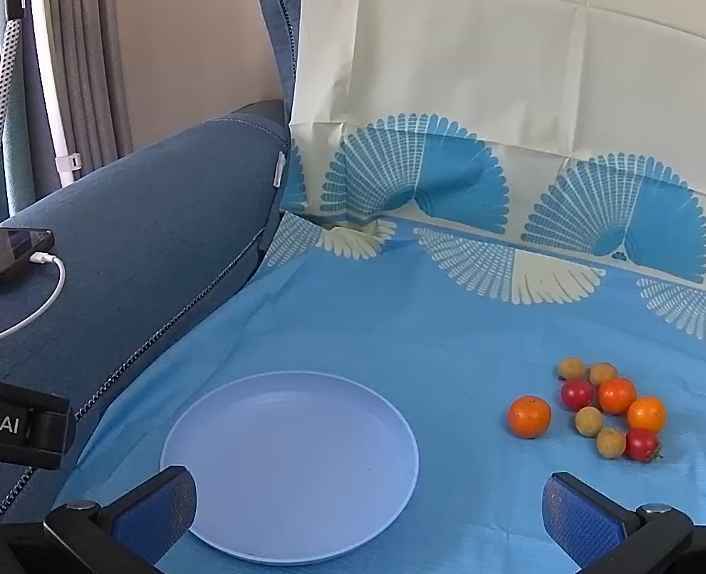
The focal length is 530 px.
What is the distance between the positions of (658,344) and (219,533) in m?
0.491

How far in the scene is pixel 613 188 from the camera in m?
0.638

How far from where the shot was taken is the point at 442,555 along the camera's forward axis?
0.328 meters

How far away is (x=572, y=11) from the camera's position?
587mm

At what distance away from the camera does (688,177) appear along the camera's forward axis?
23.70 inches

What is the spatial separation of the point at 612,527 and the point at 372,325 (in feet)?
1.567

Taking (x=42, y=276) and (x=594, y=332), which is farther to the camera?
(x=594, y=332)

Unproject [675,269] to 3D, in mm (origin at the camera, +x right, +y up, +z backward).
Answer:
(440, 35, -639)

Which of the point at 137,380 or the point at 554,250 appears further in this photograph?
the point at 554,250

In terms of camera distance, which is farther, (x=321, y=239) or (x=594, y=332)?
(x=321, y=239)

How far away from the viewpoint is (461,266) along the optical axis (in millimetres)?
660

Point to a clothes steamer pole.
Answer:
[45,31]

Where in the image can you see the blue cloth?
[447, 334]

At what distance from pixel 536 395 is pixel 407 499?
0.193 meters

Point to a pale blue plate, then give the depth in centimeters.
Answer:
(291, 466), 39.1 centimeters

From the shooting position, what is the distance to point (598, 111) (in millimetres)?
617

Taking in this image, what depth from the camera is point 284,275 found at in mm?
626

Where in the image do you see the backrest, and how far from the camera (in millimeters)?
(590,106), 618 millimeters

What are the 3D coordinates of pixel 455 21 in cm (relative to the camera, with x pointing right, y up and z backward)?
(13.0, 35.4, -63.5)

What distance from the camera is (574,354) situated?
0.519 meters

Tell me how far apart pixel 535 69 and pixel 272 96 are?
501 millimetres
